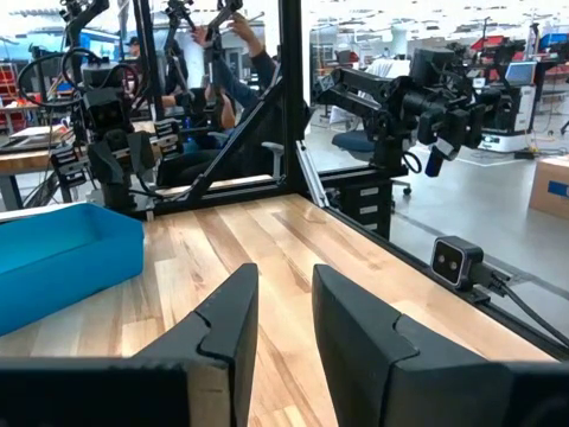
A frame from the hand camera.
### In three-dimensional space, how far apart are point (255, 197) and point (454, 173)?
approximately 3.95 m

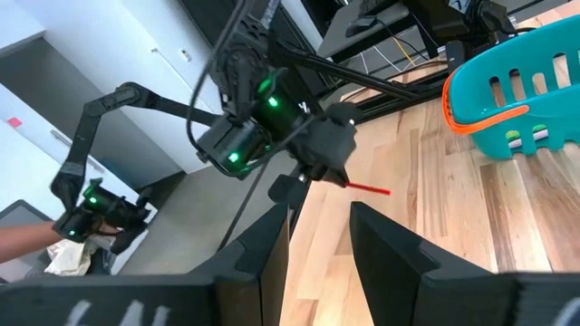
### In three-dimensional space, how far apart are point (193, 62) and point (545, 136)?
approximately 3.14 m

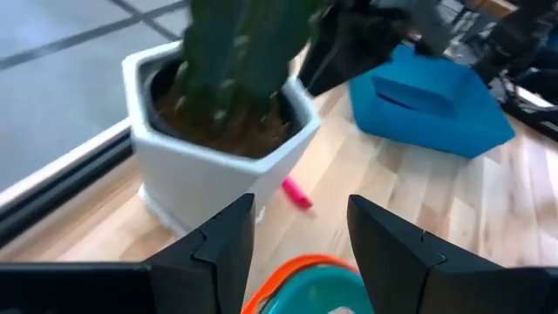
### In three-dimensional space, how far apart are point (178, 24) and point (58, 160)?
approximately 2.04 m

